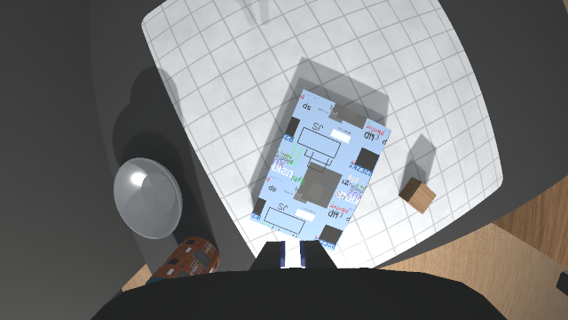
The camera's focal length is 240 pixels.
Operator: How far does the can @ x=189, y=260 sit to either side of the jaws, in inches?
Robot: I'd say 5.0 inches to the left.
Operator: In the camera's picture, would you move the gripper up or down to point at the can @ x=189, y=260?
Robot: Down, in the camera frame.
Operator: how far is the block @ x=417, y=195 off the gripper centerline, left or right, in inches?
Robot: 6.6 inches to the right, more or less.
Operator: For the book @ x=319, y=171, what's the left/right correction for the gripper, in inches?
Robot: 1.4 inches to the right or so.
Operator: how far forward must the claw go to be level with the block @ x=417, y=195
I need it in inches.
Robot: About 6.9 inches.
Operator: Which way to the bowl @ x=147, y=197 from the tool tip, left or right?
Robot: I'd say left.
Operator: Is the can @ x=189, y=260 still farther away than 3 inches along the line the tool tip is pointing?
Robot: Yes.
